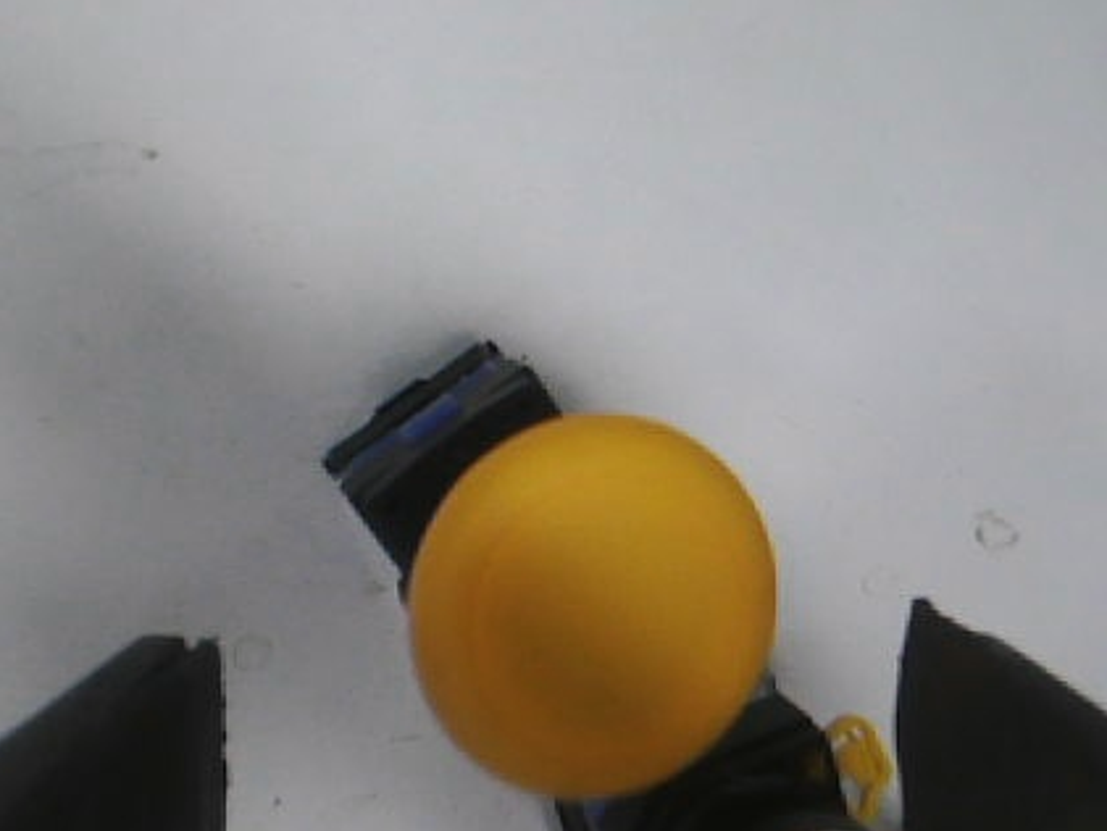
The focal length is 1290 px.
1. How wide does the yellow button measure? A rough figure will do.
Roughly 37 mm.
